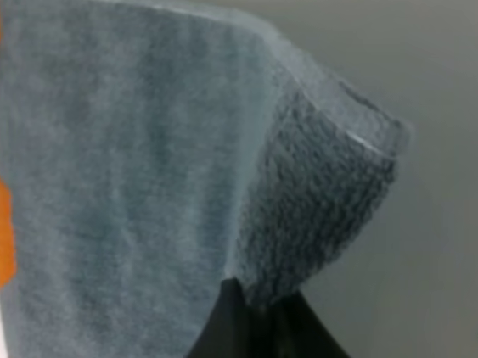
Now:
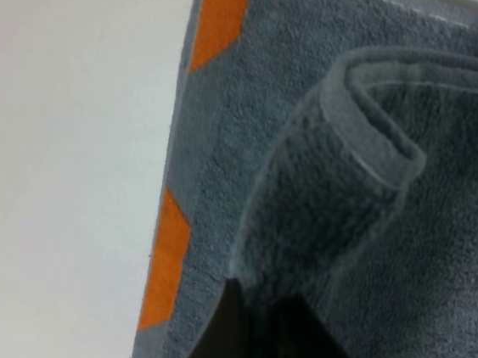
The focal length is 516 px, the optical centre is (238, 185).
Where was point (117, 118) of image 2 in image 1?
out of view
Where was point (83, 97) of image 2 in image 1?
out of view
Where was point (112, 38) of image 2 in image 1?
out of view
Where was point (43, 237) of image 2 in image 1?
out of view
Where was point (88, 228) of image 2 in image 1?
out of view
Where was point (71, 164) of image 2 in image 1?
out of view
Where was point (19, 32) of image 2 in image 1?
out of view
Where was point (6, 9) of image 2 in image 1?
out of view
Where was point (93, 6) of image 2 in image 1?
out of view
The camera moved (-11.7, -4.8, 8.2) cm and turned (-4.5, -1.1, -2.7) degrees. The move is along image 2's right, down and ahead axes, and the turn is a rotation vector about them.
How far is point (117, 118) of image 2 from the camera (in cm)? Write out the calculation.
Match in image 1: out of view, so can't triangulate
Depth by eye ≈ 24.7 cm
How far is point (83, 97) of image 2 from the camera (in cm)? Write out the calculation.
Match in image 1: out of view, so can't triangulate
Depth by eye ≈ 25.0 cm
